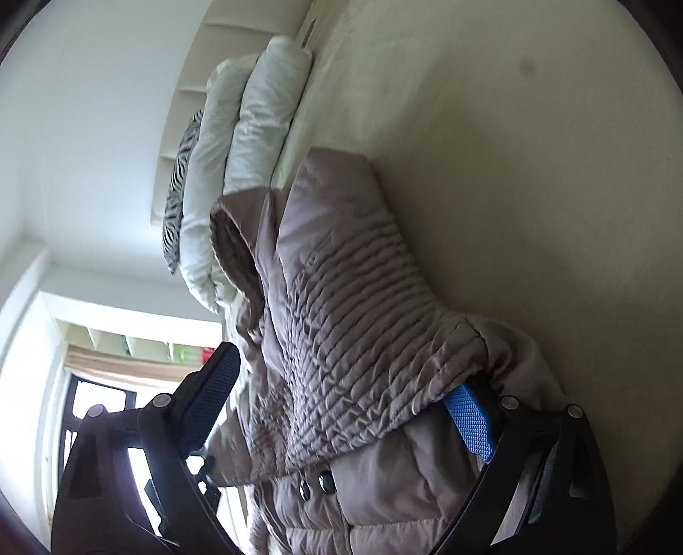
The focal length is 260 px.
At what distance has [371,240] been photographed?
0.150 metres

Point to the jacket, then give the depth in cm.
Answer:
(341, 320), 13.4 cm

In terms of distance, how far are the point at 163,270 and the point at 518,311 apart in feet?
8.025

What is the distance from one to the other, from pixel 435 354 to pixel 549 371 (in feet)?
0.158

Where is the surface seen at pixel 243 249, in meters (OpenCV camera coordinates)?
(-0.178, -0.049, 0.493)

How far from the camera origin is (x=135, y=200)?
4.976 ft

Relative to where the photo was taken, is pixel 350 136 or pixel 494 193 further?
pixel 350 136

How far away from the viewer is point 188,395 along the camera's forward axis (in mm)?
73

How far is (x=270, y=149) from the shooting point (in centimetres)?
63.2

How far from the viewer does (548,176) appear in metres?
0.080

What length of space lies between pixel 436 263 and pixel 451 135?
0.266 ft

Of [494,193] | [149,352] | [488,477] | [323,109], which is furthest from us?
[149,352]

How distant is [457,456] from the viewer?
0.087m

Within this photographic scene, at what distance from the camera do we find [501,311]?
100mm

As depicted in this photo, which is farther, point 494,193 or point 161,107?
point 161,107

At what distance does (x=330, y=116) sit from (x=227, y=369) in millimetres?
358

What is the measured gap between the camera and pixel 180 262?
2.824ft

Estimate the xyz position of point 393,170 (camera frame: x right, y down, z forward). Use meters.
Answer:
(0.045, -0.081, 0.188)
